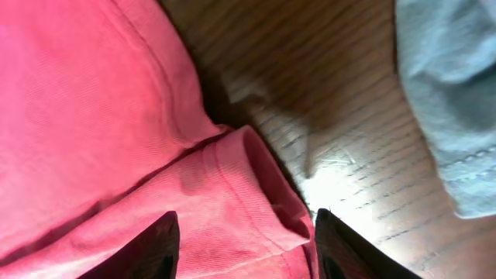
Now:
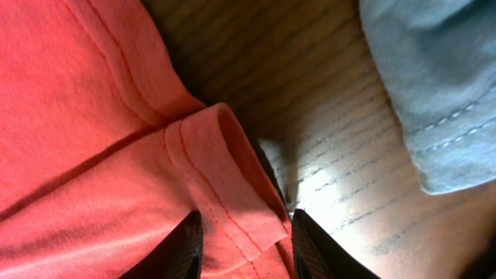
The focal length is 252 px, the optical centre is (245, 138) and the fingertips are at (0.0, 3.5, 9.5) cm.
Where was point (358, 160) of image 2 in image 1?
[395, 184]
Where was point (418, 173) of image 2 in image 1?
[450, 200]
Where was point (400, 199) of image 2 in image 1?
[435, 220]
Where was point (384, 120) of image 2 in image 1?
[419, 152]
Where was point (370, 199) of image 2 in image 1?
[406, 219]
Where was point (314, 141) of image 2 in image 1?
[356, 166]
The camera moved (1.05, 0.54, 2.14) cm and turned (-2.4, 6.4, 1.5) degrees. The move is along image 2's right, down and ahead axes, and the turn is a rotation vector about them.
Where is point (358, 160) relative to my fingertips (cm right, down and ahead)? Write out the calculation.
Match in image 1: (395, 184)
Lens distortion: small
Corrected for the turn = (395, 184) rotated by (2.4, -6.4, -1.5) degrees = (359, 168)
Disparity in y = 168 - 160 = 8 px, too small to triangulate
Depth ≈ 8.9 cm
Right of the camera = (x - centre x) × depth / focal length = (358 - 245) × 8.9 / 252 = 4.0 cm
Down from the camera = (y - centre y) × depth / focal length = (160 - 138) × 8.9 / 252 = 0.8 cm
Offset = (right, down, depth) - fingertips = (4.0, 0.8, 8.9) - (0.0, 3.5, 9.5) = (4.0, -2.7, -0.6) cm
Is that point where the fingertips would close? no
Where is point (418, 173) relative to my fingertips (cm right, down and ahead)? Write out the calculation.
Match in image 1: (450, 200)
Lens distortion: small
Corrected for the turn = (450, 200) rotated by (2.4, -6.4, -1.5) degrees = (407, 180)
Disparity in x = 407 - 418 = -11 px
Pixels from centre = 407 - 245 = 162 px
Depth = (focal length × move right - pixels from centre × move ahead) / disparity = (252 × 1.05 - 162 × 2.14) / (-11) = (264.6 - 346.68) / (-11) = -82.08 / (-11) = 7.5 cm
Right of the camera = (x - centre x) × depth / focal length = (418 - 245) × 7.5 / 252 = 5.1 cm
Down from the camera = (y - centre y) × depth / focal length = (173 - 138) × 7.5 / 252 = 1.0 cm
Offset = (right, down, depth) - fingertips = (5.1, 1.0, 7.5) - (0.0, 3.5, 9.5) = (5.1, -2.5, -2.0) cm
Is that point where the fingertips would close? no
